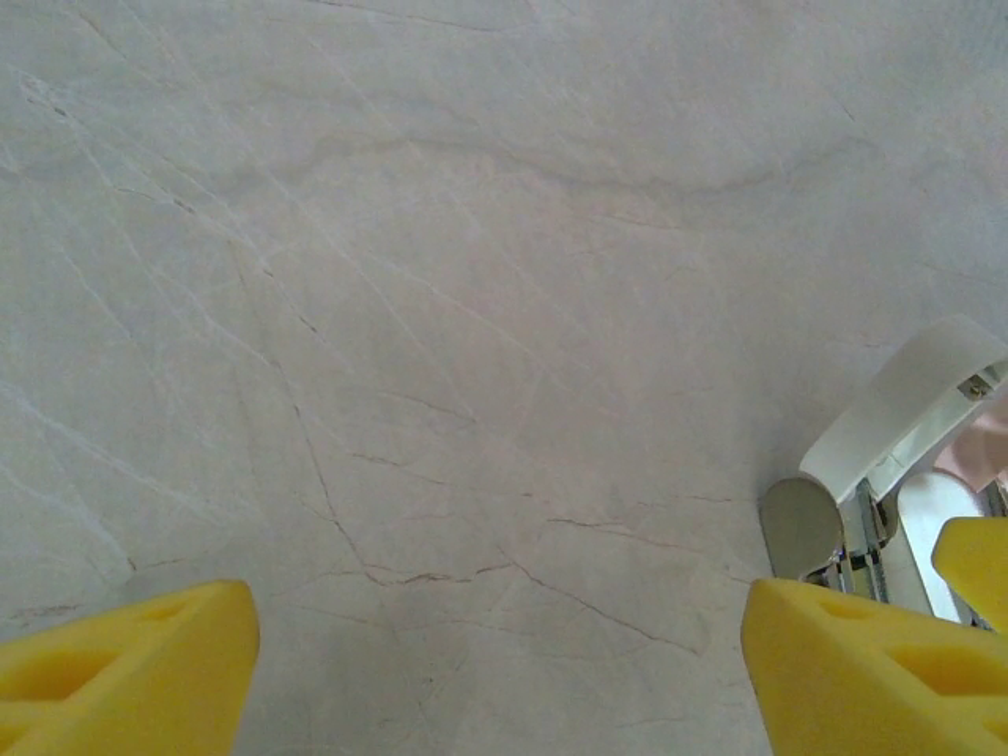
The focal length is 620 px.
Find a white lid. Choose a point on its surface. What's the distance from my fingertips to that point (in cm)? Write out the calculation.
Where the fingertips would meet: pixel (500, 614), depth ≈ 9.3 cm
White lid: pixel (936, 381), depth ≈ 15.5 cm
Ahead = object depth - fingertip depth = 15.5 - 9.3 = 6.2 cm
Right of the fingertips ≈ 11.1 cm
Down from the fingertips ≈ -3.5 cm
Total distance = sqrt(ahead^2 + right^2 + down^2) = sqrt(6.2^2 + 11.1^2 + (-3.5)^2) = 13.2 cm
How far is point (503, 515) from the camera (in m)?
0.154
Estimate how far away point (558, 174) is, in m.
0.194
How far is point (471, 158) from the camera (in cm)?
18.1
